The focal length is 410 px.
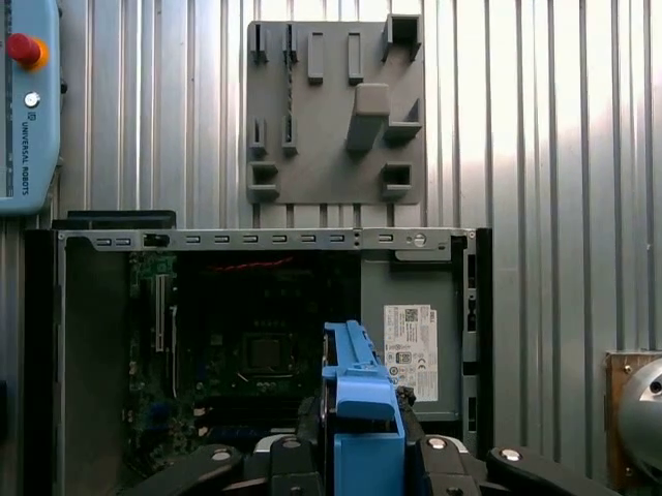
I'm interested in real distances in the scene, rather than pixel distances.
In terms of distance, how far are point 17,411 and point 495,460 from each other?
0.571 metres

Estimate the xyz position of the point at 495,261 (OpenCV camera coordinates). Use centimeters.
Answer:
(19.6, 1.1, 48.6)

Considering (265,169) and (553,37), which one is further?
(553,37)

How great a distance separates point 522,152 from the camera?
0.490 meters

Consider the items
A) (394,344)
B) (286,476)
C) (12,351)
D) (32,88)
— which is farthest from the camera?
(12,351)

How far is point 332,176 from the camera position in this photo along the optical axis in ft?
1.575

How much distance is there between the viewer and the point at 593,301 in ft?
1.598

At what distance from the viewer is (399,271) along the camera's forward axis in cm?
32.8

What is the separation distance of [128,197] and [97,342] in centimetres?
18.0

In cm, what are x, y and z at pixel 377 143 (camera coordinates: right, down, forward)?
(5.4, -12.9, 48.2)

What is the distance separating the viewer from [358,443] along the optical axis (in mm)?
118

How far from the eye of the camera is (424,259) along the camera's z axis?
316mm

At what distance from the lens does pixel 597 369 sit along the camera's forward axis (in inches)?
19.11

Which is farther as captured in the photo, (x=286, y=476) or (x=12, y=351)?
(x=12, y=351)

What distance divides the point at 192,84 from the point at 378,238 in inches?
12.75

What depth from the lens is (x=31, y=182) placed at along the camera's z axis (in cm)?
44.0

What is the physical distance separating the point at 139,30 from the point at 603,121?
1.873ft

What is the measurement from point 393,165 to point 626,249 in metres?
0.306

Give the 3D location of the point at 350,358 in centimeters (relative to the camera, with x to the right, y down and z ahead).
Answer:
(0.8, 4.4, 17.0)

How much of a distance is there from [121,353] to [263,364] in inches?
6.19

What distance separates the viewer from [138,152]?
1.581 ft

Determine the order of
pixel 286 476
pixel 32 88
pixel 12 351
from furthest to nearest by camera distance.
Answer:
pixel 12 351
pixel 32 88
pixel 286 476

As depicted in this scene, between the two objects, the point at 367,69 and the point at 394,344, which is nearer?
the point at 394,344
